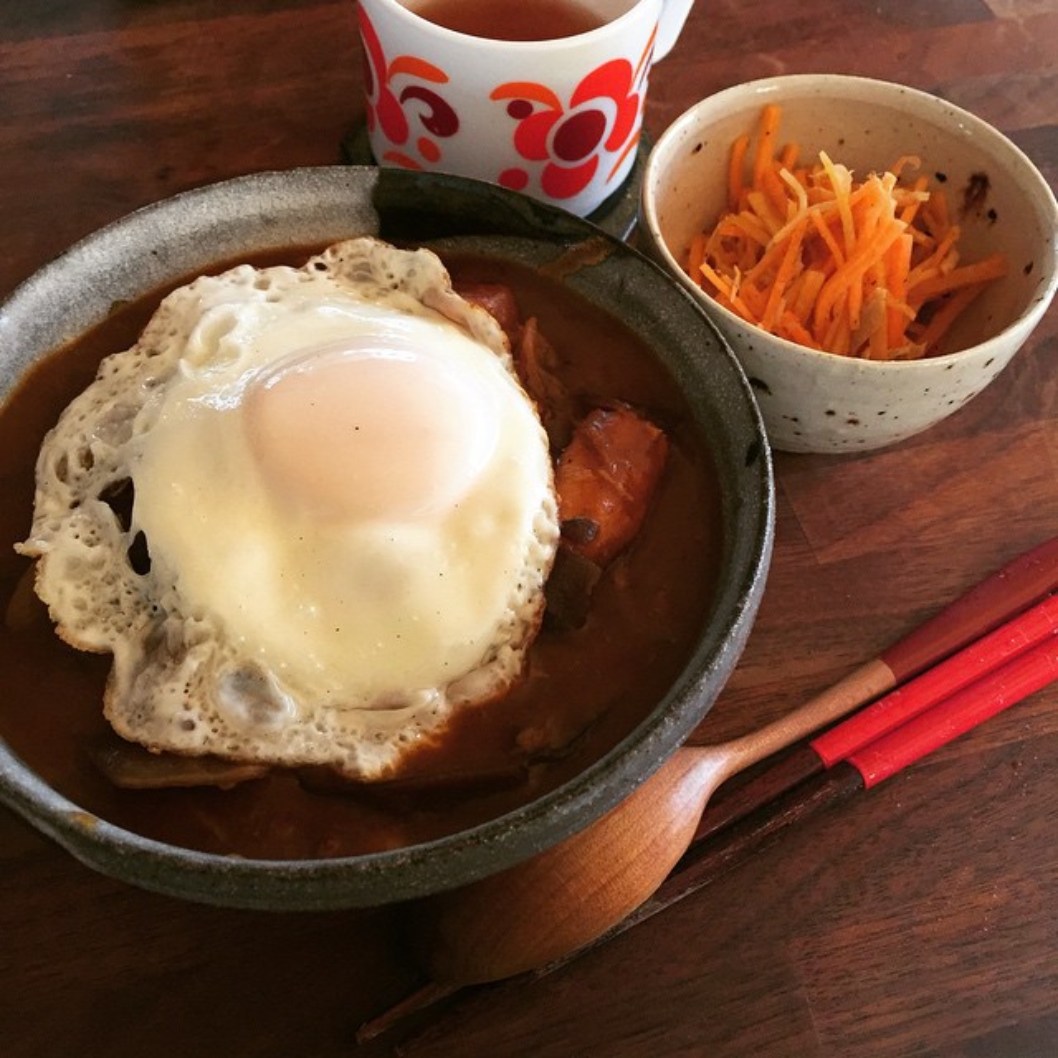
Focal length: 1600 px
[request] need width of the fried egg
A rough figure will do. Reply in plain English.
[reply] Something like 11 cm.
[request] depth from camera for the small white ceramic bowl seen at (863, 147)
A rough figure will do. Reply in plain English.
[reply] Roughly 41 cm.
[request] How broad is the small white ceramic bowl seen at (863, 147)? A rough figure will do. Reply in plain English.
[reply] That'd be about 10 cm.
